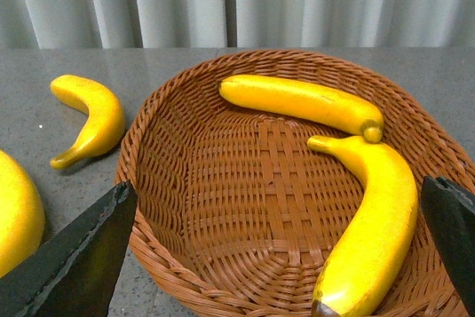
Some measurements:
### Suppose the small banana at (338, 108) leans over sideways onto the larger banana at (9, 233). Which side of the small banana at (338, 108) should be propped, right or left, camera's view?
Left.

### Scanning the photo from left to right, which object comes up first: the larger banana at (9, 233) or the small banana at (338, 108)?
The larger banana.

